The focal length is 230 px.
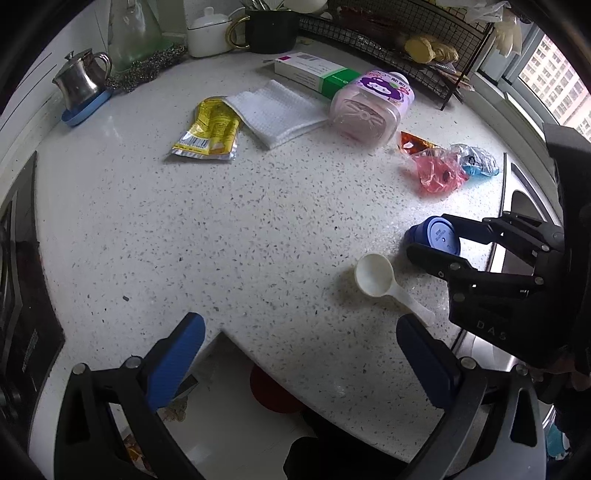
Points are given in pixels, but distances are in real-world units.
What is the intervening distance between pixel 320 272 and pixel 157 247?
126 mm

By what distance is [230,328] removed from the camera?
0.452ft

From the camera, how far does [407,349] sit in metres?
0.091

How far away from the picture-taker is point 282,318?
144 mm

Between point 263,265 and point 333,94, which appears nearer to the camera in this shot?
point 263,265

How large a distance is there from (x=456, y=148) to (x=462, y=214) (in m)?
0.070

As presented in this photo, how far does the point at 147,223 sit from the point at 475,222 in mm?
266

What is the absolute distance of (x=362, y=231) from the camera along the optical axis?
0.171 meters

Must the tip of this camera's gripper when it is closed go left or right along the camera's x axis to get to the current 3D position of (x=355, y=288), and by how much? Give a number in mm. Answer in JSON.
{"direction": "right", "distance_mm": 41}

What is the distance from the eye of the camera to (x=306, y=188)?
0.588 ft

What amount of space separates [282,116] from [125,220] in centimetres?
17.6

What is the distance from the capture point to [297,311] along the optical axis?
0.147 metres

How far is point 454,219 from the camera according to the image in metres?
0.156

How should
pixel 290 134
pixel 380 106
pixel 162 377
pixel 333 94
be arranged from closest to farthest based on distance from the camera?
pixel 162 377
pixel 380 106
pixel 290 134
pixel 333 94

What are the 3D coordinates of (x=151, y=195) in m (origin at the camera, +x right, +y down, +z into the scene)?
(-0.129, -0.046, 0.164)

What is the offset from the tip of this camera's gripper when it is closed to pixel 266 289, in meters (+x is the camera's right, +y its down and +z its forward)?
(-0.022, -0.006, 0.019)

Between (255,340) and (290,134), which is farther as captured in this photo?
(290,134)

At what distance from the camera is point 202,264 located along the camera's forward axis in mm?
150

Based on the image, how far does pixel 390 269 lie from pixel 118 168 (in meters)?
0.275

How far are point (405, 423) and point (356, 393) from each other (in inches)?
2.24

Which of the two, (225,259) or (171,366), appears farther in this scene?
(225,259)

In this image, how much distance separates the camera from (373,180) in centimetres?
19.0

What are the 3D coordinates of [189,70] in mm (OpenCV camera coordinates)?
(-171, -278, 241)

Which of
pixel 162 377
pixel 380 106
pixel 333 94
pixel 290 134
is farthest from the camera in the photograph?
pixel 333 94

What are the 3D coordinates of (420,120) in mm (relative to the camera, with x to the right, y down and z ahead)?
(165, -173, 240)

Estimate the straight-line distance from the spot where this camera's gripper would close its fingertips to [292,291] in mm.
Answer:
21

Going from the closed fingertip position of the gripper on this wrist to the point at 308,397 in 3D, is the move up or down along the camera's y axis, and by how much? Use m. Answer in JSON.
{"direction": "down", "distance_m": 0.065}
